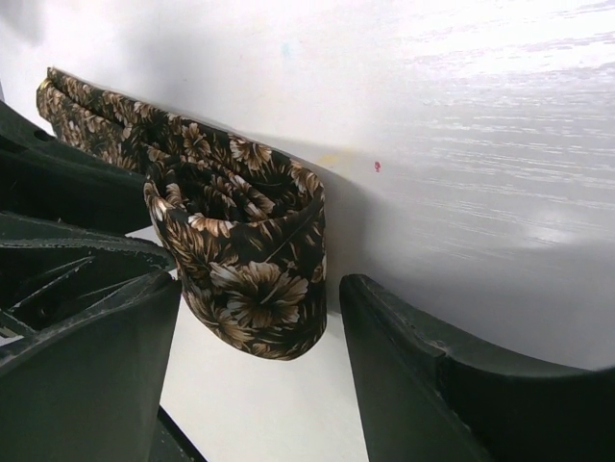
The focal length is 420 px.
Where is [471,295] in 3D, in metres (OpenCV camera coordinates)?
(0.046, 0.018, 0.123)

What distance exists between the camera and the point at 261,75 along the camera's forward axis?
0.535ft

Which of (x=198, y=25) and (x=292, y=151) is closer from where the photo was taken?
(x=292, y=151)

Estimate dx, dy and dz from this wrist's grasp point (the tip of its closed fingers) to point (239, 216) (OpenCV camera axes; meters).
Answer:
(-0.010, -0.024, 0.015)

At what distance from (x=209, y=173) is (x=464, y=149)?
10.4 cm

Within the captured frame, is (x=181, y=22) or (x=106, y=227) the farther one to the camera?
(x=106, y=227)

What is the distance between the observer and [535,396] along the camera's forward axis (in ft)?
0.16

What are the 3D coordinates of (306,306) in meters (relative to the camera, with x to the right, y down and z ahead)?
(-0.001, 0.026, 0.142)

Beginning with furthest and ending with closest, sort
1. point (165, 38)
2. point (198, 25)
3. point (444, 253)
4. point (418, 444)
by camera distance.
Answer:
1. point (165, 38)
2. point (198, 25)
3. point (444, 253)
4. point (418, 444)

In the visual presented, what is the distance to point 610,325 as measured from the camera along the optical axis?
100 millimetres

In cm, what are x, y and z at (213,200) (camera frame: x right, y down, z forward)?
(-3.9, -1.2, 16.8)

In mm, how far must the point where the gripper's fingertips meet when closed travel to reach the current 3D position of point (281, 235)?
27

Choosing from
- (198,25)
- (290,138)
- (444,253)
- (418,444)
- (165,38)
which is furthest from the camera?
(165,38)

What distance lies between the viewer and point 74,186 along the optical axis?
20.3cm

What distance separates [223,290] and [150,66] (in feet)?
0.51

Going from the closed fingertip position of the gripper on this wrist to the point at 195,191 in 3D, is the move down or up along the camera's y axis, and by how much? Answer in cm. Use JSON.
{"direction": "up", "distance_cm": 3.4}

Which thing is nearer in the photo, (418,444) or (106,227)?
(418,444)

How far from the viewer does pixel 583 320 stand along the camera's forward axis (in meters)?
0.10

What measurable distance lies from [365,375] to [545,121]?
0.08 meters

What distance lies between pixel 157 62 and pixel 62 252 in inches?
4.57

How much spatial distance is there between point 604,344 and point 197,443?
0.30 meters

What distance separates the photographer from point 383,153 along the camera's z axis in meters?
0.13

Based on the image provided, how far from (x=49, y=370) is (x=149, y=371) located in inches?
1.93

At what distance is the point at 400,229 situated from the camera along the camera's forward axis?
134mm

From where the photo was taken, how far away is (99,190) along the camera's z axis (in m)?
0.20

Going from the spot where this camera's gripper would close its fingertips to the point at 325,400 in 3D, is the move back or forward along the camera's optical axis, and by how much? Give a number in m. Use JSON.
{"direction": "forward", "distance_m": 0.036}

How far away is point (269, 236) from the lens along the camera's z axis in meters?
0.13
